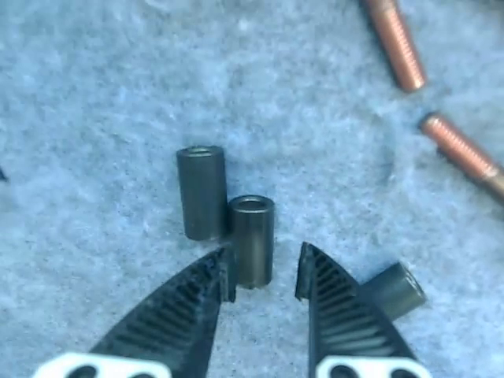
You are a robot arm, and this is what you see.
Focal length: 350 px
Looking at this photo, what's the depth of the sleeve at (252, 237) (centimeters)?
13.6 centimeters
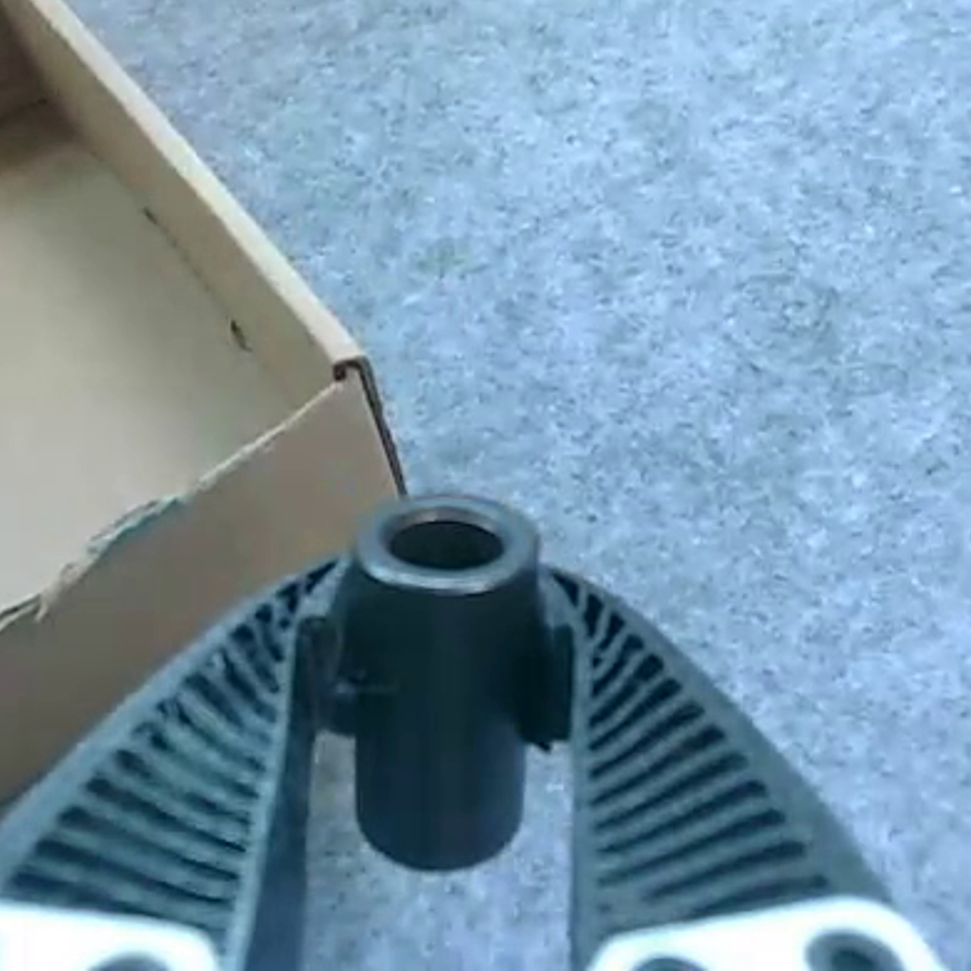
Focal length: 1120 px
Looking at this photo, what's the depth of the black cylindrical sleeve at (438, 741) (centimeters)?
11.8 centimeters
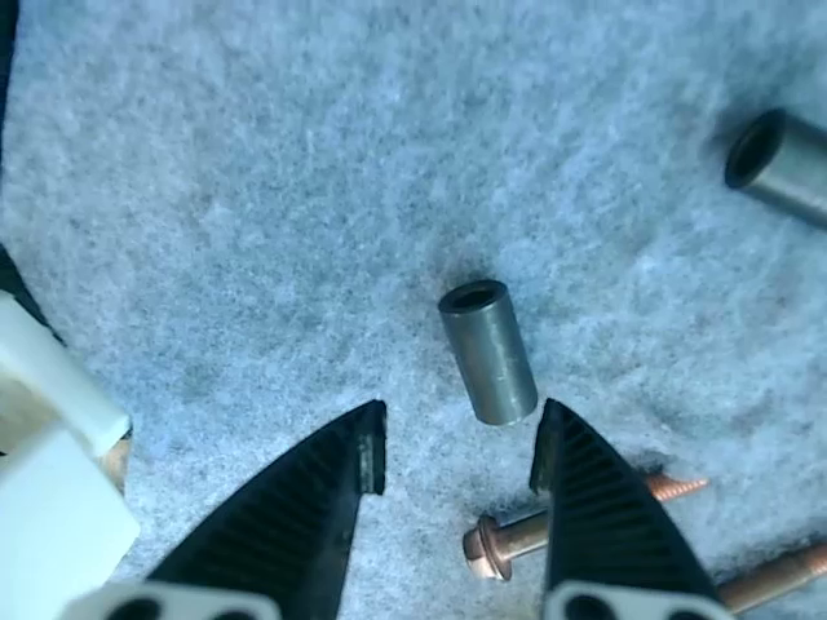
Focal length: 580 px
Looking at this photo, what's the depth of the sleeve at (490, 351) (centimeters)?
14.2 centimeters
